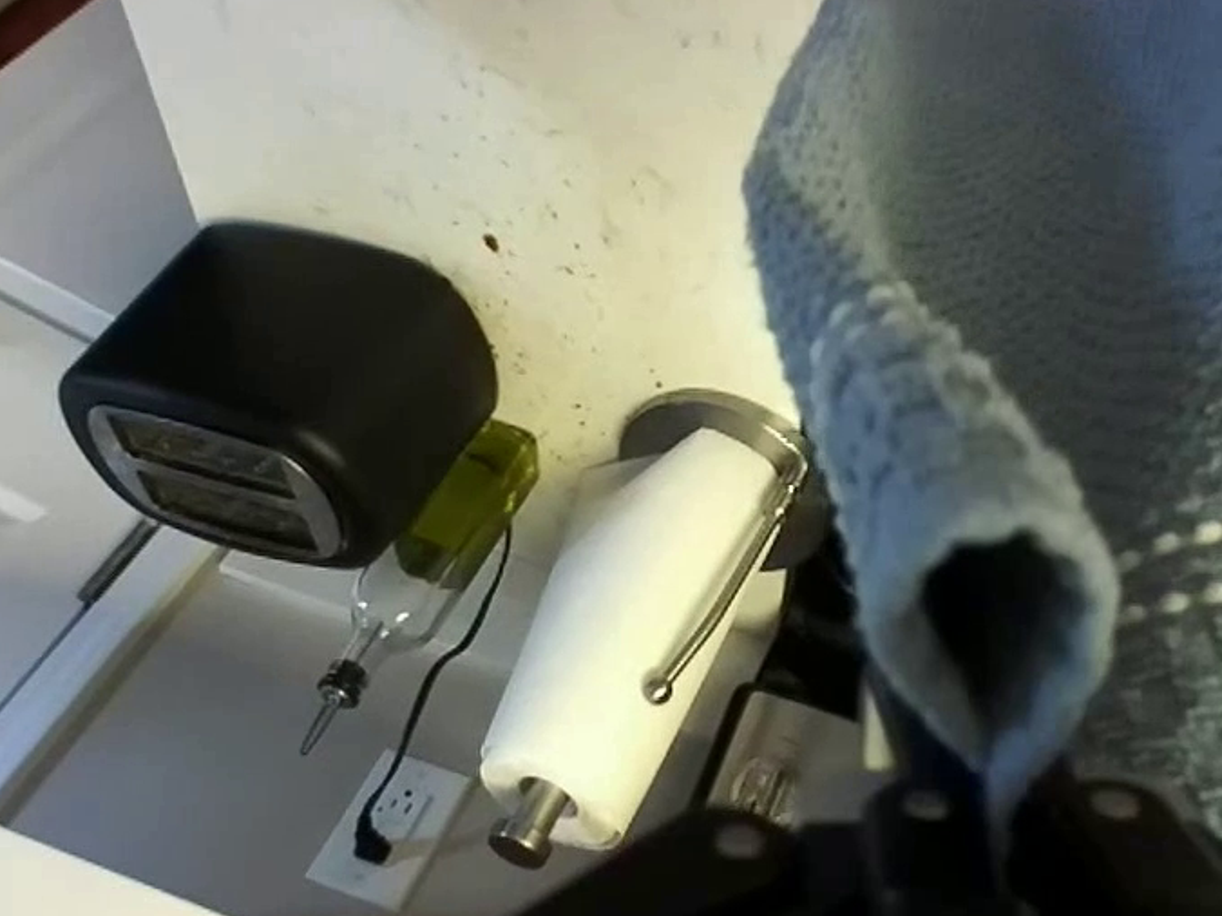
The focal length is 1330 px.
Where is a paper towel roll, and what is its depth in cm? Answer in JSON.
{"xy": [583, 735], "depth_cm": 80.5}
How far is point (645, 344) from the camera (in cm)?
90.9
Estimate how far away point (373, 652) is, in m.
0.93
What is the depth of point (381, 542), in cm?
90.2
